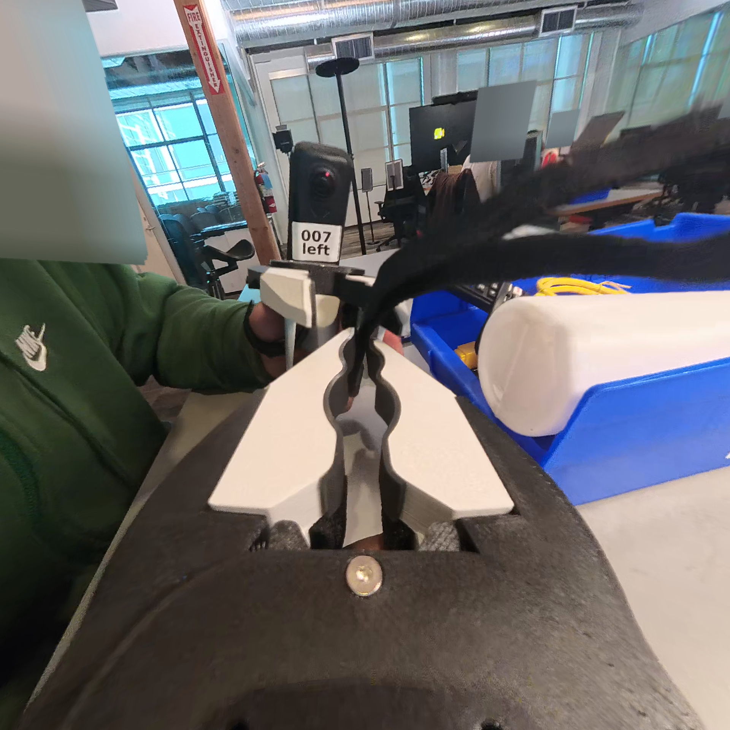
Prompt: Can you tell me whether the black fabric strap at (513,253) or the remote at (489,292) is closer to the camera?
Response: The black fabric strap is closest.

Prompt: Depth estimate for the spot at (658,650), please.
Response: Maybe 12.8 centimeters.

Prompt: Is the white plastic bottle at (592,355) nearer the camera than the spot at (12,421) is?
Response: Yes.

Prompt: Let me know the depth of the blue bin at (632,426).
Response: Close to 13.7 centimeters.

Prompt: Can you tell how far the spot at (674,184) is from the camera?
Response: 289.1 centimeters from the camera.

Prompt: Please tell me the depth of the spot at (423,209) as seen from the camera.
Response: The depth is 355.9 centimeters.

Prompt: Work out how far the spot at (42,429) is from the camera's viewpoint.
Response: I'd estimate 19.8 centimeters.

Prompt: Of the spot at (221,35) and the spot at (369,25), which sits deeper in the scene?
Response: The spot at (369,25) sits farther back.

